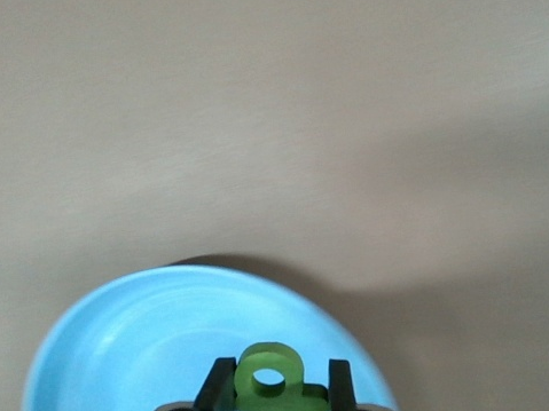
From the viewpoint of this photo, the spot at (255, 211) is 9.0 inches away.
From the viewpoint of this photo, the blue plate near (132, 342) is 9.7 inches away.
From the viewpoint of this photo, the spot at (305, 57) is 8.5 inches away.
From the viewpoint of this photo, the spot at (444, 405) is 8.5 inches away.
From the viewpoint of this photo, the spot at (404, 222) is 8.4 inches away.
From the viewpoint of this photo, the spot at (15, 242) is 10.3 inches away.
